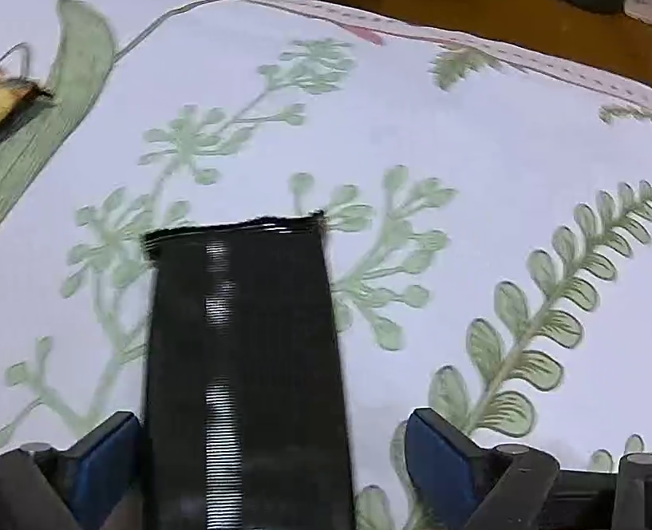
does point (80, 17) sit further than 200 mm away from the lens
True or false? true
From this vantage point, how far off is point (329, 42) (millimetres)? approx. 288 mm
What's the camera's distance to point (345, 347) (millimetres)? approx. 178 mm
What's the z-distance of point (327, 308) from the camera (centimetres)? approx. 17.3 cm
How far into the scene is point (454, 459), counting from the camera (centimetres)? approx. 11.0 cm
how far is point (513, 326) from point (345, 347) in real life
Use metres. approx. 0.054 m
